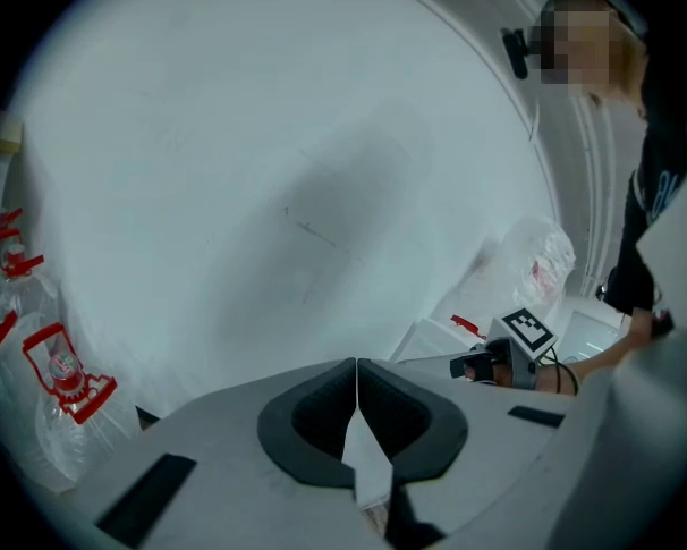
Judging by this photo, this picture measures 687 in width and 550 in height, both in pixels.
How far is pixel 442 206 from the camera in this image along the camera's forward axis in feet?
1.478

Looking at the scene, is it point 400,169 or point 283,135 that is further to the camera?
point 400,169

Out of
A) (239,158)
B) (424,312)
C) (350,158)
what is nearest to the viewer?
(239,158)

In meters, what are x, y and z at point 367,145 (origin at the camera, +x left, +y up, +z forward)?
(-0.055, 0.308, 0.350)

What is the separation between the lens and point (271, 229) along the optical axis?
0.336 m

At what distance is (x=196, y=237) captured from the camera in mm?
288

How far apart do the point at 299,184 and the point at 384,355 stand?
1.767 ft

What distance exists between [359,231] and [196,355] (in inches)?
20.30

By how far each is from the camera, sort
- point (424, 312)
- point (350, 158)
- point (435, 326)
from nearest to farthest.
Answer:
point (350, 158), point (435, 326), point (424, 312)

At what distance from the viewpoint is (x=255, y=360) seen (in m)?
0.387

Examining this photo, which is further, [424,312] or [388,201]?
[424,312]

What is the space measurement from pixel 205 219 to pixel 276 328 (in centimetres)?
28.5

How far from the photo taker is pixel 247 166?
0.289 m

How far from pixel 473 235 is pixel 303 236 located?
1.885ft

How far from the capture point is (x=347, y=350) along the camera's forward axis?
1.532 feet

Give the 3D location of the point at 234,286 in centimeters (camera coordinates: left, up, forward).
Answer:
(23.6, -2.3, 33.6)

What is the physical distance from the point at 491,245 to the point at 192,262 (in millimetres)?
966

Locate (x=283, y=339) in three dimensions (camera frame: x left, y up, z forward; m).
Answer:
(0.149, -0.160, 0.399)

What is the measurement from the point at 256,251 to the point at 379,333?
1.296 feet

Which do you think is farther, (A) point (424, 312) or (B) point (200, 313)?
(A) point (424, 312)

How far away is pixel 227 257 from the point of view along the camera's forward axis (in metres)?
0.319

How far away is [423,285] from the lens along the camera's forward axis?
492 millimetres

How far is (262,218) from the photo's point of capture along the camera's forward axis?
32.5cm
